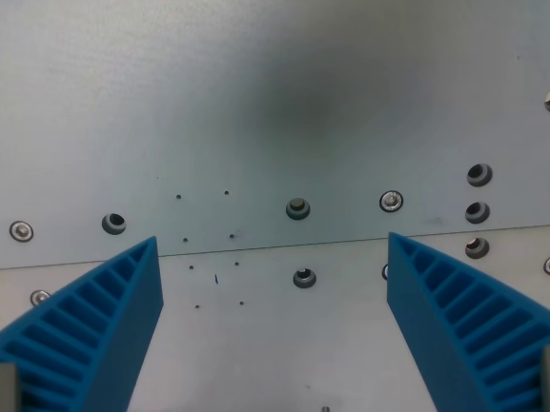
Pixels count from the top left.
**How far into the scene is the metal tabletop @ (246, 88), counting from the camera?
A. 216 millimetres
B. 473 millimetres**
B. 473 millimetres

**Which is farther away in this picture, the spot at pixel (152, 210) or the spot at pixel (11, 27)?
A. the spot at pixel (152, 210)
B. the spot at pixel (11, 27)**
A. the spot at pixel (152, 210)

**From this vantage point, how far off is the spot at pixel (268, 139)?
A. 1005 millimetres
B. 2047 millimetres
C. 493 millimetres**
C. 493 millimetres

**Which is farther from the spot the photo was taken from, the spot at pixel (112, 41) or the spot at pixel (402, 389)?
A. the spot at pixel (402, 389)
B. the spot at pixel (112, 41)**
A. the spot at pixel (402, 389)

